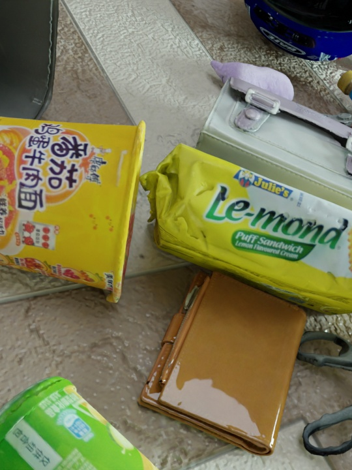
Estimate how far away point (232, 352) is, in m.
0.459
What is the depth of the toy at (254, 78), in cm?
76.3
